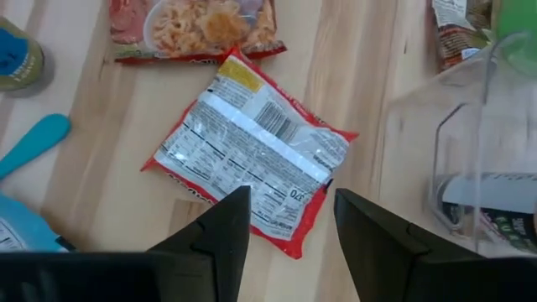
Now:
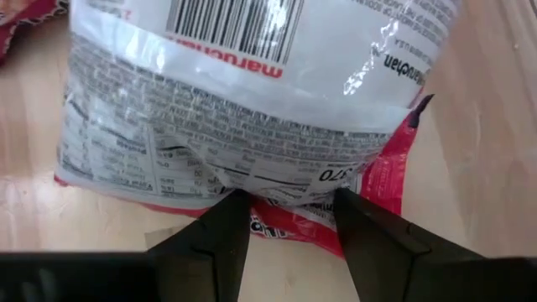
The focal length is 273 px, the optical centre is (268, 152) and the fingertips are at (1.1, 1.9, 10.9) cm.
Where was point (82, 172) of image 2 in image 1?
[180, 161]
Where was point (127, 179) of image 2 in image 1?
[200, 171]
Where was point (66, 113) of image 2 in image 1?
[187, 134]
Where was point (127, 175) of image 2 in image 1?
[203, 169]
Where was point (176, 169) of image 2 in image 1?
[228, 173]
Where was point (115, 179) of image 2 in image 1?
[194, 169]
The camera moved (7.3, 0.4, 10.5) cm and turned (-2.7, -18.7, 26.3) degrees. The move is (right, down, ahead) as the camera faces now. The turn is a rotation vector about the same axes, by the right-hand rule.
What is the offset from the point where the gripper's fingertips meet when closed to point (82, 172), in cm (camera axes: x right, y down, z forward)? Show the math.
Same point in image 1: (180, 161)
Lens distortion: small
Corrected for the turn = (180, 161) rotated by (2.7, 18.7, -26.3) degrees = (279, 165)
Shift in x = 279 − 82 = 197 px
Pixels from centre = 279 − 268 = 11 px
Depth = (focal length × move right − pixels from centre × move ahead) / shift = (273 × 7.3 − 11 × 10.5) / 197 = (1992.9 − 115.5) / 197 = 1877.4 / 197 = 9.5 cm
Right of the camera = (x − centre x) × depth / focal length = (82 − 268) × 9.5 / 273 = -6.5 cm
Down from the camera = (y − centre y) × depth / focal length = (172 − 152) × 9.5 / 273 = 0.7 cm
From the fingertips = (right, down, depth) − fingertips = (-6.5, 0.7, 9.5) − (1.1, 1.9, 10.9) = (-7.6, -1.2, -1.4) cm
Is that point where the fingertips would close? no
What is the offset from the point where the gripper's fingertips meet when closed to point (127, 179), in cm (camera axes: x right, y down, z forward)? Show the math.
Same point in image 1: (200, 171)
Lens distortion: small
Corrected for the turn = (200, 171) rotated by (2.7, 18.7, -26.3) degrees = (300, 166)
Shift in x = 300 − 127 = 173 px
Pixels from centre = 300 − 268 = 32 px
Depth = (focal length × move right − pixels from centre × move ahead) / shift = (273 × 7.3 − 32 × 10.5) / 173 = (1992.9 − 336) / 173 = 1656.9 / 173 = 9.6 cm
Right of the camera = (x − centre x) × depth / focal length = (127 − 268) × 9.6 / 273 = -5.0 cm
Down from the camera = (y − centre y) × depth / focal length = (179 − 152) × 9.6 / 273 = 0.9 cm
From the fingertips = (right, down, depth) − fingertips = (-5.0, 0.9, 9.6) − (1.1, 1.9, 10.9) = (-6.1, -1.0, -1.3) cm
Is that point where the fingertips would close? no
